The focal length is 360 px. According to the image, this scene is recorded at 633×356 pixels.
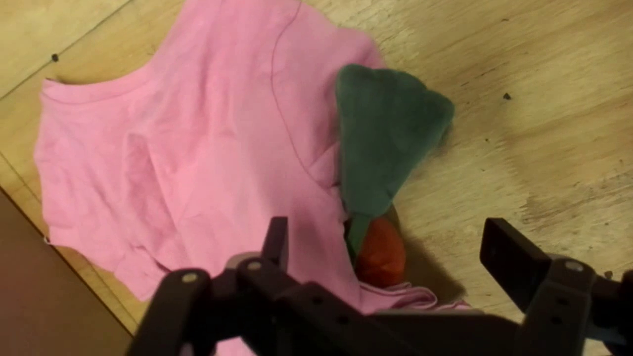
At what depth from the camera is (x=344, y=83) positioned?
0.599ft

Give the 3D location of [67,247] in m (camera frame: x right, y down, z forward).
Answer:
(-0.225, 0.060, 0.326)

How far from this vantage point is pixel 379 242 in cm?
21.0

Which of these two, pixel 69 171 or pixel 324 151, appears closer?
pixel 324 151

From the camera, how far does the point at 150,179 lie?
10.09 inches

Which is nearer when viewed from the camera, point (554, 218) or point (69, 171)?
point (554, 218)

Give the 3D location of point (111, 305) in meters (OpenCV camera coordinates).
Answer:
(-0.195, 0.118, 0.342)

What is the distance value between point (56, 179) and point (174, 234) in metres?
0.11

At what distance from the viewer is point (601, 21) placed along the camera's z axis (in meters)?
0.20

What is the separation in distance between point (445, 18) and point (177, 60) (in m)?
0.17

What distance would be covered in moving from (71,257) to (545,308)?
1.217 feet

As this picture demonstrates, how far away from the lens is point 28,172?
0.30 m

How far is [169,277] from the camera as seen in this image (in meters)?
0.11

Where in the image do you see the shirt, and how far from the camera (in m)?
[212,162], 0.238 m

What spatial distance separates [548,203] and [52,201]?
37.5 cm

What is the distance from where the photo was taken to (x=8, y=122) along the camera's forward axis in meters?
0.29

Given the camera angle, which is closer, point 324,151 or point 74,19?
point 324,151

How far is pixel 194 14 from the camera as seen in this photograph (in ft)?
0.73
